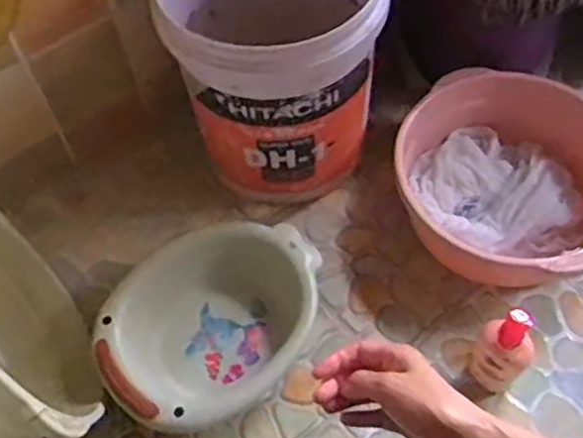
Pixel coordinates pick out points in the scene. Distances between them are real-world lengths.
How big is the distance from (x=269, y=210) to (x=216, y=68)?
31.3 centimetres

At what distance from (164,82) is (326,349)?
0.472 m

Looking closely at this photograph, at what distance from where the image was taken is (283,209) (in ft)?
3.800

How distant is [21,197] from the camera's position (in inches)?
42.71

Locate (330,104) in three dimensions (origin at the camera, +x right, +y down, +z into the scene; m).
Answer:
(0.051, -0.150, 0.934)

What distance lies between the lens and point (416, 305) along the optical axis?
1.048m

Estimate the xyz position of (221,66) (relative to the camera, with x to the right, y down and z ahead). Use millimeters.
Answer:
(-87, -188, 882)

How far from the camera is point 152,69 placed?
1101mm

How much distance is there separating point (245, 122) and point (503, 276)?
43.1cm

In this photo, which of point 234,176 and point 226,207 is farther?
point 226,207

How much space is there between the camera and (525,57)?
1.098 metres

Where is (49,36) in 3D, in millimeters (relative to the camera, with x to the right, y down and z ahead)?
(-341, -258, 1011)

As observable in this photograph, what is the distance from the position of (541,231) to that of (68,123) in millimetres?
732

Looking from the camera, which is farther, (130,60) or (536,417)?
(130,60)

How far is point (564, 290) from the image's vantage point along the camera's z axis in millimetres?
1048

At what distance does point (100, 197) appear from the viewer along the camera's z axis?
1.142 metres

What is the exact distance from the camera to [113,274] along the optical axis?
3.527 feet

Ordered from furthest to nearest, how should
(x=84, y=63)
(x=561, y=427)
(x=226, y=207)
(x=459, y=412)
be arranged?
(x=226, y=207) → (x=84, y=63) → (x=561, y=427) → (x=459, y=412)

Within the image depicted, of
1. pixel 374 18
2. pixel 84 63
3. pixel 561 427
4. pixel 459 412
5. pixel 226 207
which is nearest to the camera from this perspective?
pixel 459 412

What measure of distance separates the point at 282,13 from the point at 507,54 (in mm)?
345

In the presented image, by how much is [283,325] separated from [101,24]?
50.8cm

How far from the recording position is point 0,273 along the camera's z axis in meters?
1.000

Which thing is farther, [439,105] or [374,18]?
[439,105]
